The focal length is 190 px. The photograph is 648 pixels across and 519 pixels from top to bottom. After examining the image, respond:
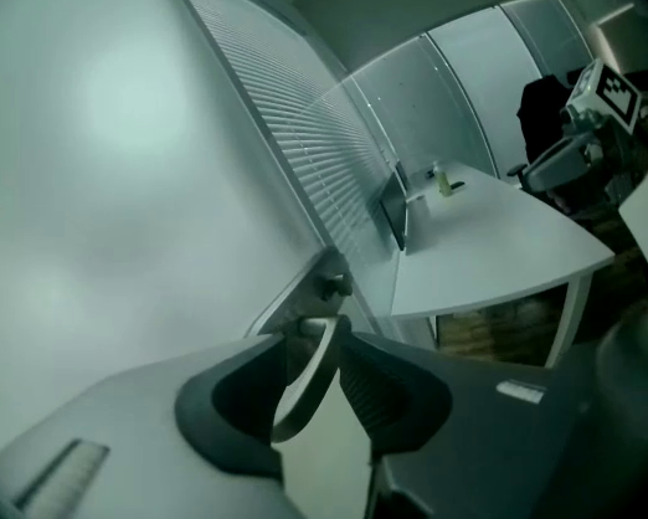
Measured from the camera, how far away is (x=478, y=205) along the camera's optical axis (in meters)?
0.677

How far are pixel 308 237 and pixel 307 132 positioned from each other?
0.317 m

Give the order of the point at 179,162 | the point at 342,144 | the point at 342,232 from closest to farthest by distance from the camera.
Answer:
the point at 179,162 < the point at 342,232 < the point at 342,144

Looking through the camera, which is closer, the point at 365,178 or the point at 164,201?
the point at 164,201

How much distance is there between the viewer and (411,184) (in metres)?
1.656

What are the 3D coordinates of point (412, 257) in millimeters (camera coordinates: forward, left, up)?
(655, -325, 4)

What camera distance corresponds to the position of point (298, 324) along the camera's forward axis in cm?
17.9

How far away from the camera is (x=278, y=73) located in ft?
1.262

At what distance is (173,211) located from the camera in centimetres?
15.1

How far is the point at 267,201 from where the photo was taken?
26.1cm

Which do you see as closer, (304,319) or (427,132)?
(304,319)

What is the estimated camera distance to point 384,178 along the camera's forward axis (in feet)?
3.371

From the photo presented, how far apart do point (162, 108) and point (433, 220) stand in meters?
0.977

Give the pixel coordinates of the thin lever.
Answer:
[307, 375]

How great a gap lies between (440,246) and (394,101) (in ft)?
7.246

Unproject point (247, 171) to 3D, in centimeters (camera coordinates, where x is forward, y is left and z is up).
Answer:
(24.1, 11.1, 12.7)

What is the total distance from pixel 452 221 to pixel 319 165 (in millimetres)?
623

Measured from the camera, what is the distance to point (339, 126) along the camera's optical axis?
662 mm
